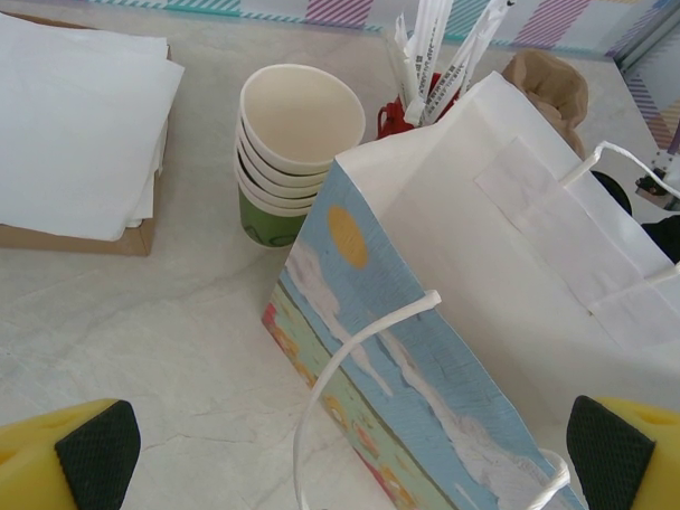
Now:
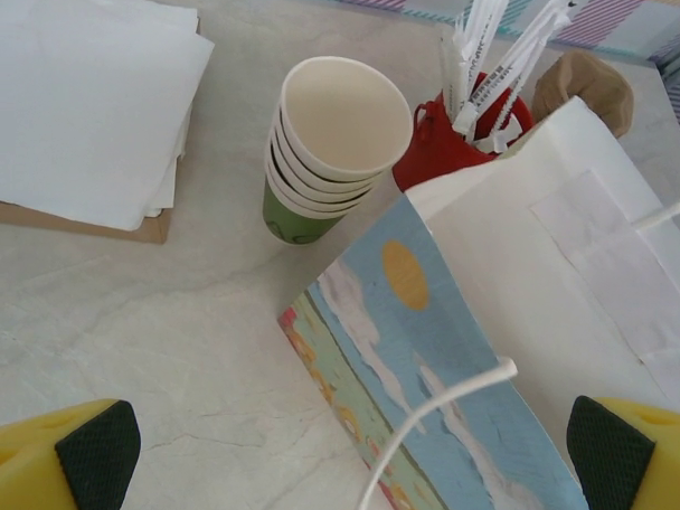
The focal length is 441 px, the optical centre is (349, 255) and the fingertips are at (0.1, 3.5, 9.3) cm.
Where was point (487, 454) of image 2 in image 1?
[439, 396]
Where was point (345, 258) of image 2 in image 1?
[302, 235]
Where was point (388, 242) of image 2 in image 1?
[331, 208]
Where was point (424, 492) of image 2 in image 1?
[404, 462]
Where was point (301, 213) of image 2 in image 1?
[273, 212]
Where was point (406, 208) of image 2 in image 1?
[337, 171]
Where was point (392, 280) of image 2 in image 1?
[338, 244]
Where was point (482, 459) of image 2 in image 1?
[437, 402]
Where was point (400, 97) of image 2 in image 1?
[353, 95]
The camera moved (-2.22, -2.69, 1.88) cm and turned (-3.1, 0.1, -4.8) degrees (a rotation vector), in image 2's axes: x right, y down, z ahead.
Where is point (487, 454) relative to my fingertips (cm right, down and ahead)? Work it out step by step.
Same point in image 1: (439, 396)
Lens distortion: small
Without the rotation = (439, 396) rotated by (3.1, -0.1, 4.8) degrees = (426, 377)
Shift in y = 377 - 454 = -77 px
Pixels from centre = 377 - 255 = 122 px
Depth = (focal length · move down - pixels from centre · move ahead) / shift = (441 · (-2.69) - 122 · 1.88) / (-77) = (-1186.29 - 229.36) / (-77) = -1415.65 / (-77) = 18.4 cm
Right of the camera = (x - centre x) · depth / focal length = (487 - 349) · 18.4 / 441 = 5.8 cm
Down from the camera = (y - centre y) · depth / focal length = (454 - 255) · 18.4 / 441 = 8.3 cm
From the fingertips = (right, down, depth) - fingertips = (5.8, 8.3, 18.4) - (0.1, 3.5, 9.3) = (5.7, 4.8, 9.1) cm
Between the fingers? no
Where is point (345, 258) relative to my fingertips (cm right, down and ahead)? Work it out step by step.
Same point in image 1: (302, 235)
Lens distortion: small
Without the rotation = (302, 235) rotated by (3.1, -0.1, 4.8) degrees = (304, 207)
Shift in y = 207 - 258 = -51 px
Pixels from centre = 207 - 255 = -48 px
Depth = (focal length · move down - pixels from centre · move ahead) / shift = (441 · (-2.69) - (-48) · 1.88) / (-51) = (-1186.29 - (-90.24)) / (-51) = -1096.05 / (-51) = 21.5 cm
Right of the camera = (x - centre x) · depth / focal length = (345 - 349) · 21.5 / 441 = -0.2 cm
Down from the camera = (y - centre y) · depth / focal length = (258 - 255) · 21.5 / 441 = 0.1 cm
From the fingertips = (right, down, depth) - fingertips = (-0.2, 0.1, 21.5) - (0.1, 3.5, 9.3) = (-0.3, -3.4, 12.2) cm
Between the fingers? no
